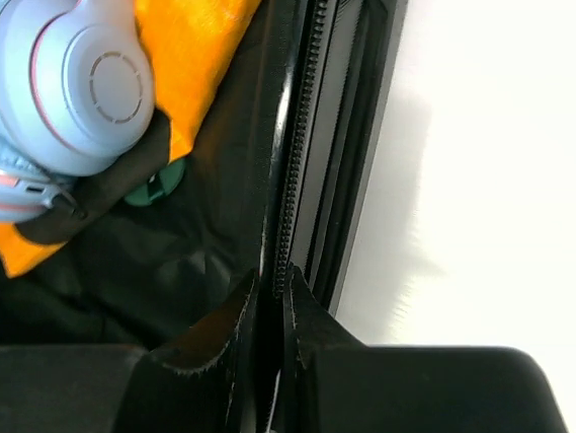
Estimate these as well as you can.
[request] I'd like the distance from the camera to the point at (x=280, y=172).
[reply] 12.5 cm
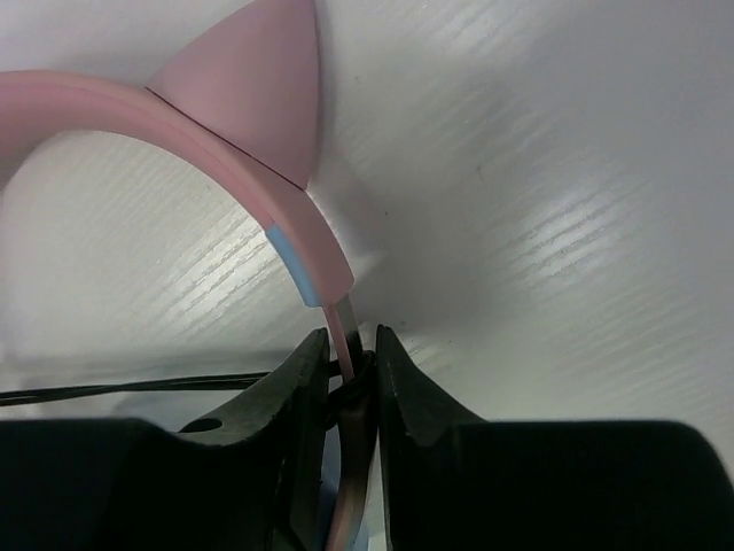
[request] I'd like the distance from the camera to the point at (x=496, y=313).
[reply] 15.7 cm
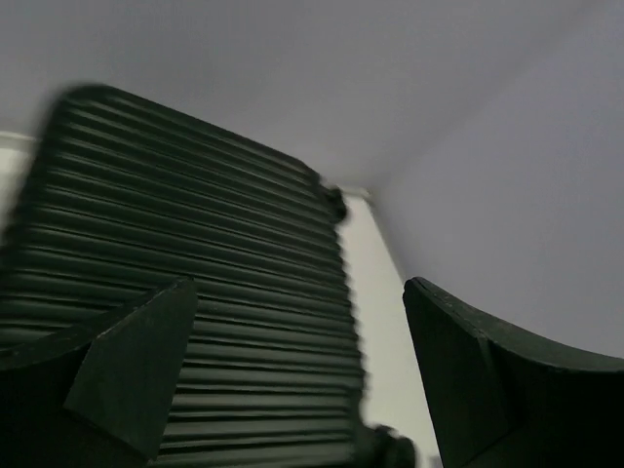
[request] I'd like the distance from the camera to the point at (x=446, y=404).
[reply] 10.7 cm
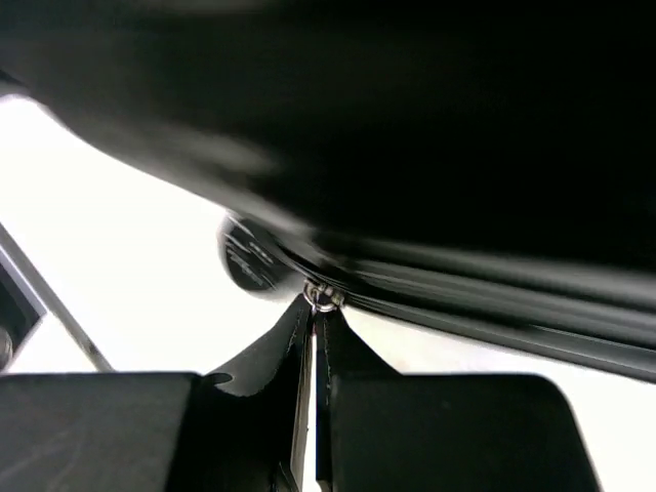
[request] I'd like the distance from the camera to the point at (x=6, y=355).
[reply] 33.3 cm
